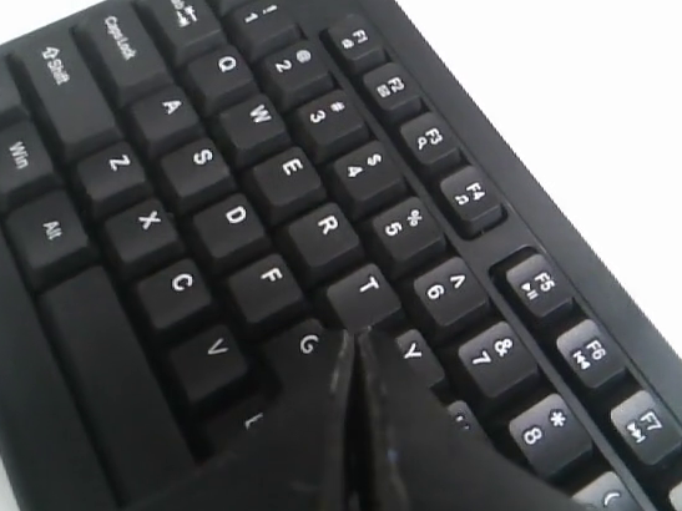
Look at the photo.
<question>Is it more than 0.34 meters from the camera to the spot at pixel (80, 469)?</question>
<answer>no</answer>
<question>At which pixel can you see a keyboard, and how far away, in metres? Not visible? Then just say 'missing'.</question>
<answer>(197, 171), 0.159 meters</answer>
<question>So how far is the spot at pixel (40, 463) from the spot at pixel (503, 148)? (Unit: metres)</question>
<answer>0.135 meters</answer>
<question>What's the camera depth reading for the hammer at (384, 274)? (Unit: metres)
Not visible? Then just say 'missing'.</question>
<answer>missing</answer>
